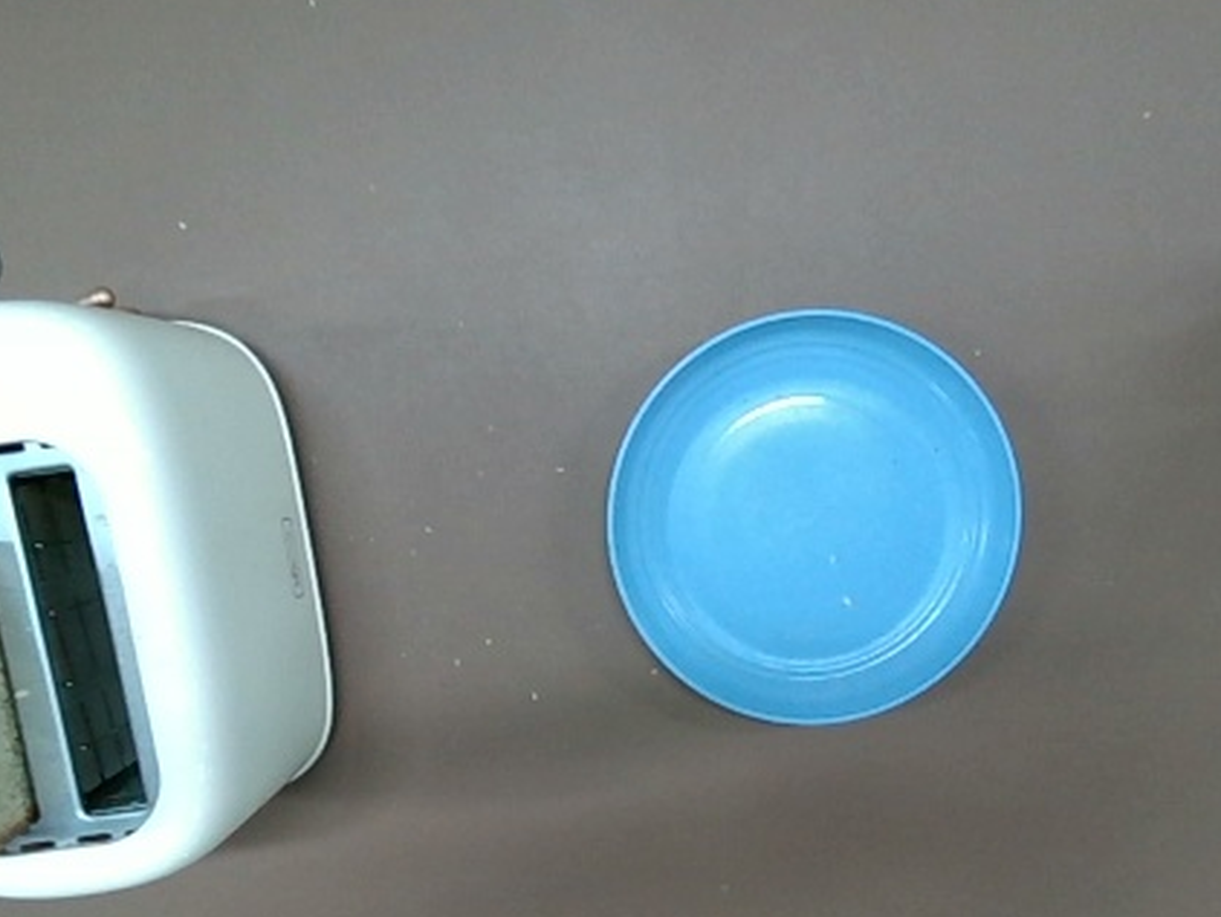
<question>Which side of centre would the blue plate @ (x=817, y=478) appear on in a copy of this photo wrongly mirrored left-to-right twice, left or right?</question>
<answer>Right</answer>
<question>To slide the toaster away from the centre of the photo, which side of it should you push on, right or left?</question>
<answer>Right</answer>
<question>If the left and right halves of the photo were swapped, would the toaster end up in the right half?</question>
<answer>Yes</answer>
